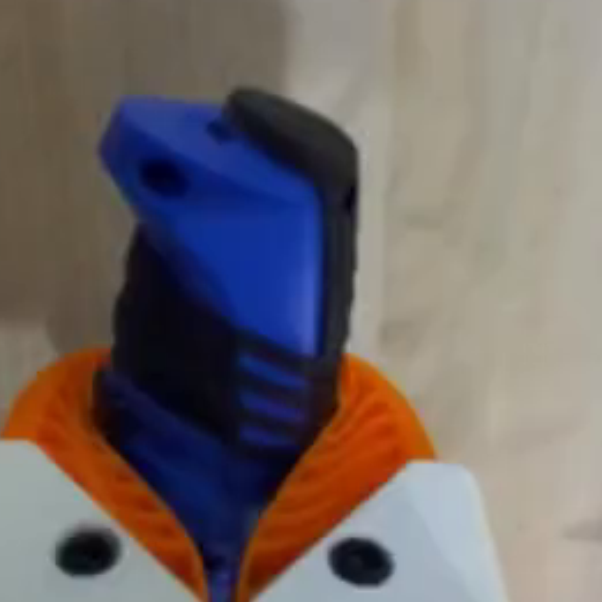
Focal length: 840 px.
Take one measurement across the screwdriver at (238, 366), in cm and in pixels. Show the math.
Real size ≈ 4.7 cm
Opposite edges: (107, 364), (340, 368)
Apparent size = √((340 - 107)² + (368 - 364)²) = 233 px
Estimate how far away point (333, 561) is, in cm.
13.8
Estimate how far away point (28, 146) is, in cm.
21.5
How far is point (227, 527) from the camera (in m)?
0.168
